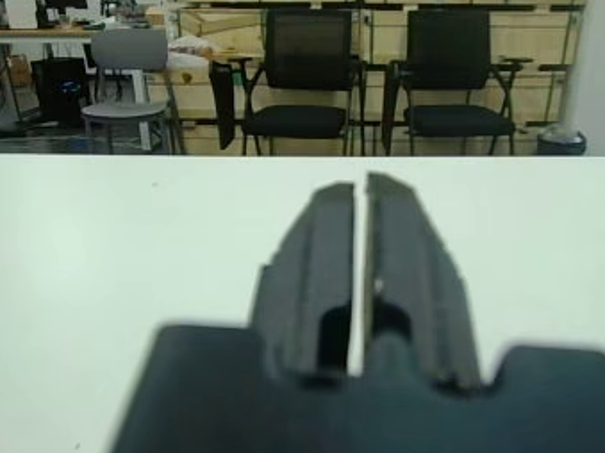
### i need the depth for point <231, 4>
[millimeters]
2369 mm

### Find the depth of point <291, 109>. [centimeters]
207.2 cm

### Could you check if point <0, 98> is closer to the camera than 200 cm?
no

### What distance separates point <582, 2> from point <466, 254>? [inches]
78.4 in

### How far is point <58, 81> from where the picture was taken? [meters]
3.069 m

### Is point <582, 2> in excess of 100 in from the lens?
no

